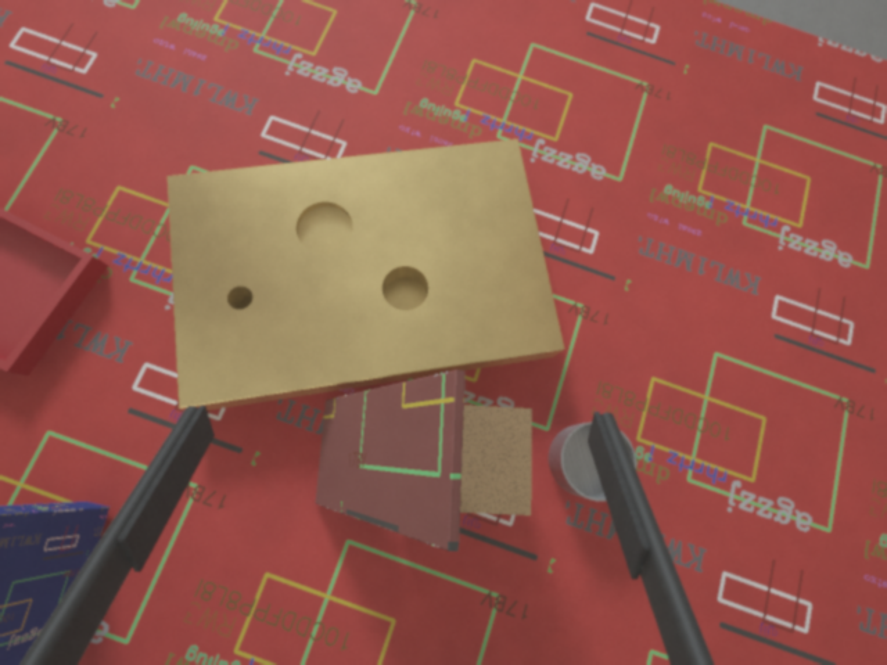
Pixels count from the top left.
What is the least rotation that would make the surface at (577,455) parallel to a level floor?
0 deg.
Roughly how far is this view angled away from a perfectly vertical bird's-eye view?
14 deg.
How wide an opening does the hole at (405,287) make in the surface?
2.6cm.
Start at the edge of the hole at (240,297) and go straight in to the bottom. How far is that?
1.9cm.
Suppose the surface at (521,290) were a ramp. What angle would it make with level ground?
0 deg.
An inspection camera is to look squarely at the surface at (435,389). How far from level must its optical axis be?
26 deg.
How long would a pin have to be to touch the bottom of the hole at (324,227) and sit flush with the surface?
0.5cm.
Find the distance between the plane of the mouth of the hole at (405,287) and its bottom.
1.9cm.
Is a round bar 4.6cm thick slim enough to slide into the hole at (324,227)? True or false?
False.
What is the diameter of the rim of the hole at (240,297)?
1.4cm.
